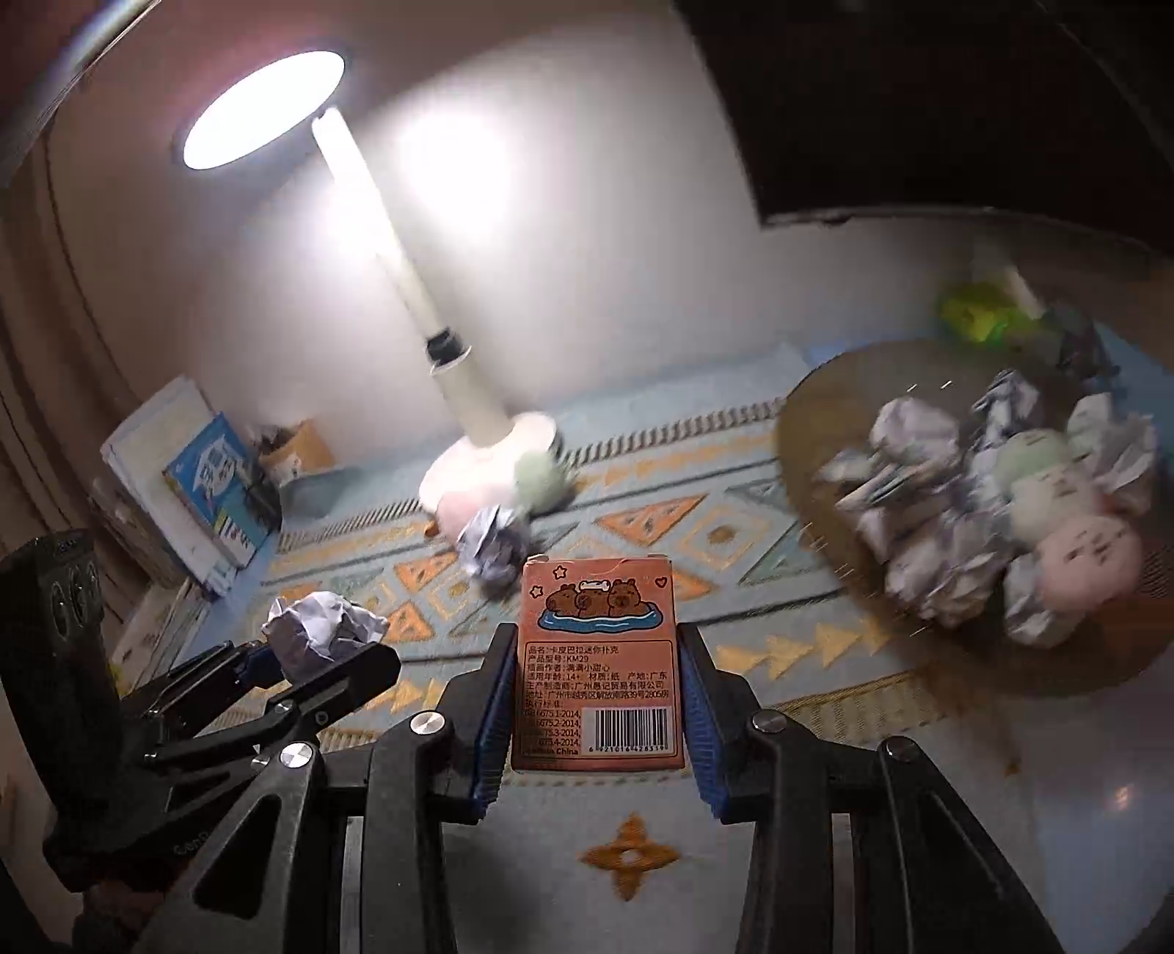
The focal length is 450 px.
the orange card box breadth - 3.9 cm
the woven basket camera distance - 24.0 cm
